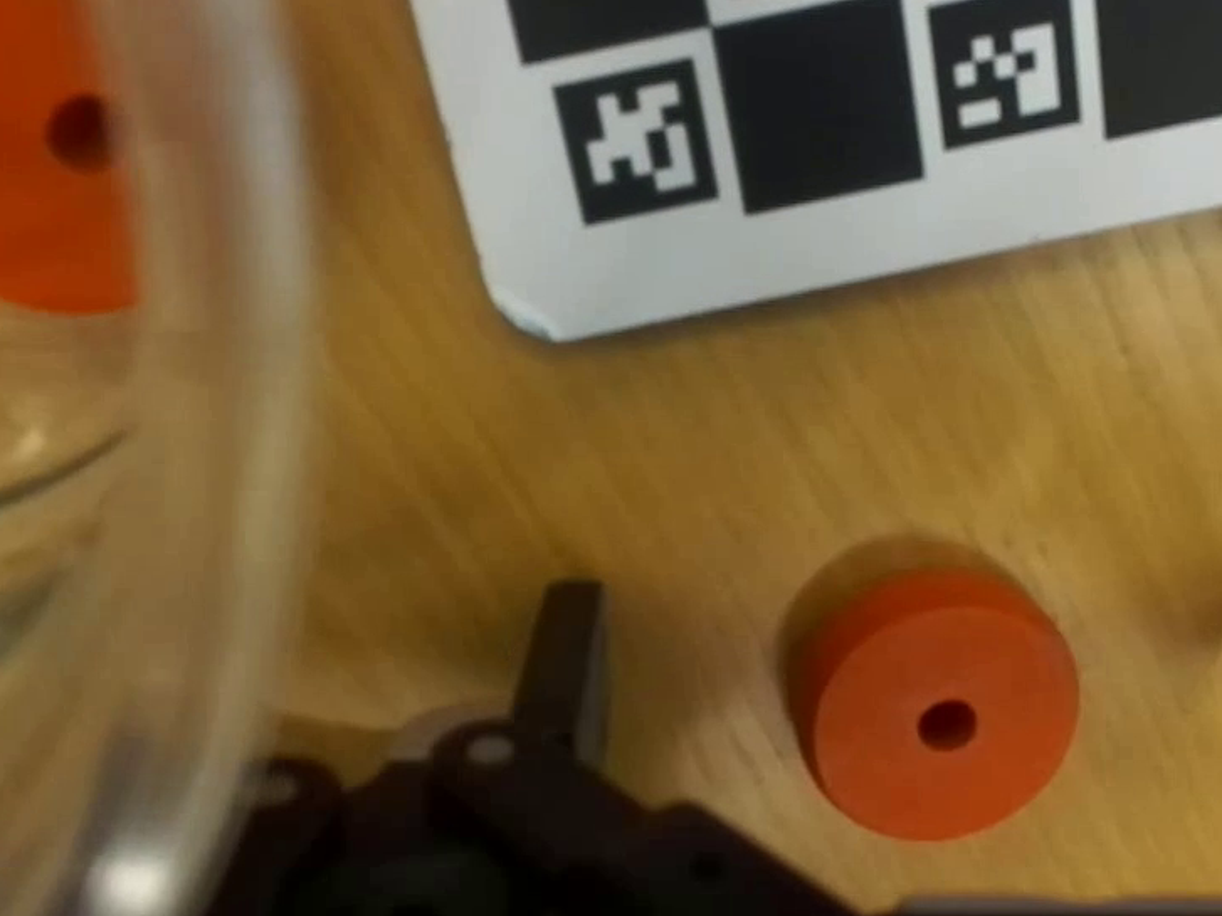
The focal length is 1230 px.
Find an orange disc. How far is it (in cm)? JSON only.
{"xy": [898, 762], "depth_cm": 16.2}
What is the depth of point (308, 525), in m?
0.152
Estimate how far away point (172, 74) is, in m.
0.128
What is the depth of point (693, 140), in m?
0.133
